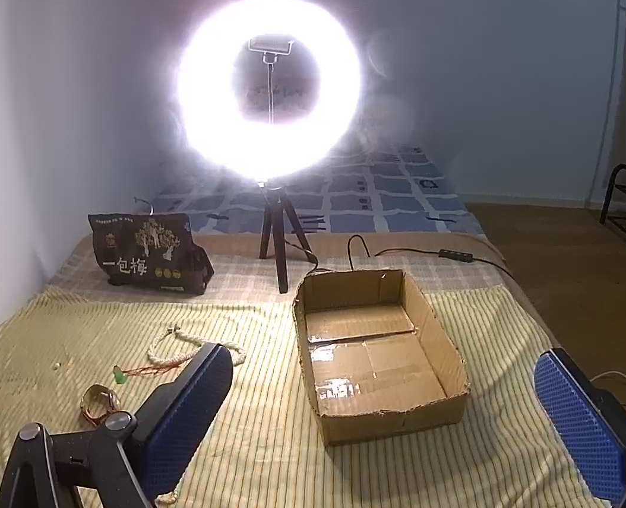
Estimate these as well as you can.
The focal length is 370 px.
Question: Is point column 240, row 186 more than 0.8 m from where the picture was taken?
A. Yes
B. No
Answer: A. Yes

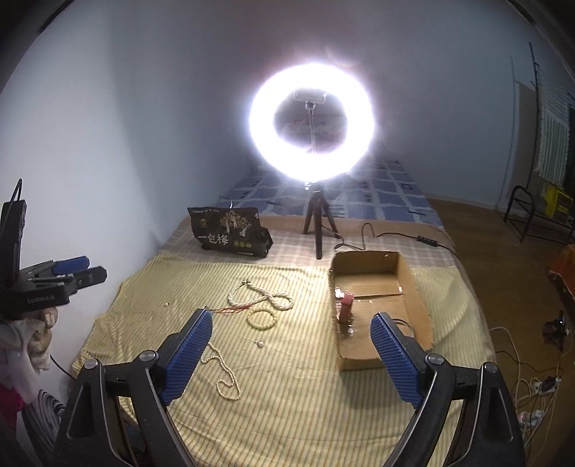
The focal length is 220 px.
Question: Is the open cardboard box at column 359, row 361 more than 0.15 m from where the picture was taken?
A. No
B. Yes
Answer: B. Yes

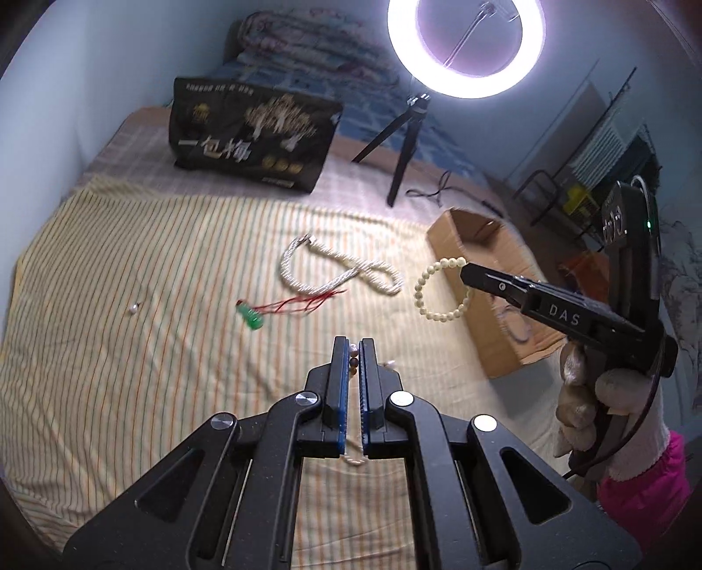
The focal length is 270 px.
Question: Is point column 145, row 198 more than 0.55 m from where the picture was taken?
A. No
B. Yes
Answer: A. No

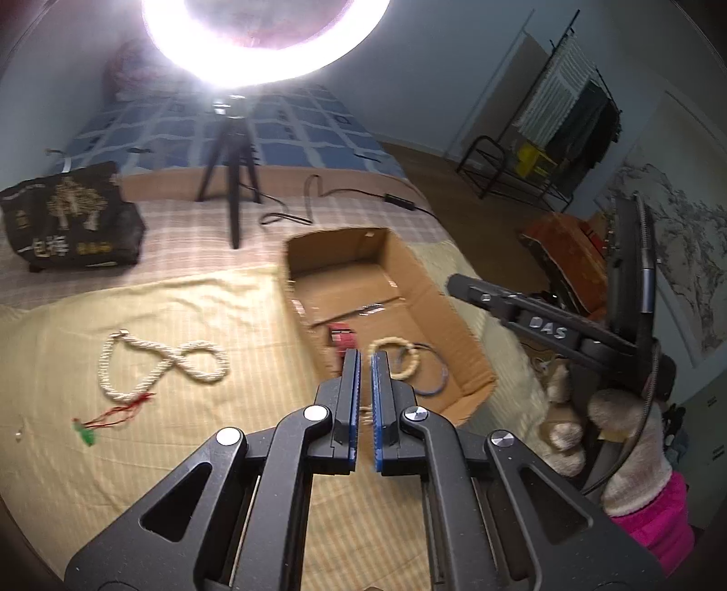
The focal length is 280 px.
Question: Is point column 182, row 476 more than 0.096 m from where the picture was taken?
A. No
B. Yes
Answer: A. No

